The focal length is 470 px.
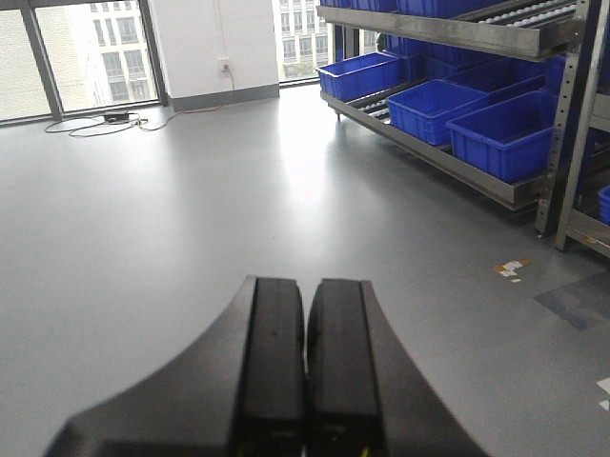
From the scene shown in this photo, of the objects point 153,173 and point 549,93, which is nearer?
point 549,93

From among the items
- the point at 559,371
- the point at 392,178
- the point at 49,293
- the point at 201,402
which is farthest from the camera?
the point at 392,178

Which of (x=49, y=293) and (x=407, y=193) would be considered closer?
(x=49, y=293)

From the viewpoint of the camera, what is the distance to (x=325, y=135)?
294.3cm

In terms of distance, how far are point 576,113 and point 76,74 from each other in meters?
3.24

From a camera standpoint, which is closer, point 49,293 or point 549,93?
point 49,293

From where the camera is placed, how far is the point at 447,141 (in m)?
2.06

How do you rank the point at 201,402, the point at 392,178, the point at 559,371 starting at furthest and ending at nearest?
the point at 392,178
the point at 559,371
the point at 201,402

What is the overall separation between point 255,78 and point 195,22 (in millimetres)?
585

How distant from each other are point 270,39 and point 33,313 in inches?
105.62

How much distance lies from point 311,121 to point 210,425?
3.19 meters

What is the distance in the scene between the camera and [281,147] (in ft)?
9.17

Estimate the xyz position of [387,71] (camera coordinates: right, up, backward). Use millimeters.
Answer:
(542, 801, -2799)

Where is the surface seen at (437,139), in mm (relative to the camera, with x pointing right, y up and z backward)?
(614, 293, -2044)

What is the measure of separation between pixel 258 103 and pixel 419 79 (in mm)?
1356

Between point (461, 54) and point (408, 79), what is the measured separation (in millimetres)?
420

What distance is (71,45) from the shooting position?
3396 mm

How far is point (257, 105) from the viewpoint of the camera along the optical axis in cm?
365.4

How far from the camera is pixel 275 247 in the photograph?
1836 millimetres

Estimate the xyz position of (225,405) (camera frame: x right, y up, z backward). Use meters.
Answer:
(-0.011, -0.032, -0.076)

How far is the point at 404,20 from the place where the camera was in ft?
6.84

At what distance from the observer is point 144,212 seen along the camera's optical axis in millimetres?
2149

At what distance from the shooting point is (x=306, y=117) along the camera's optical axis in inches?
129.78
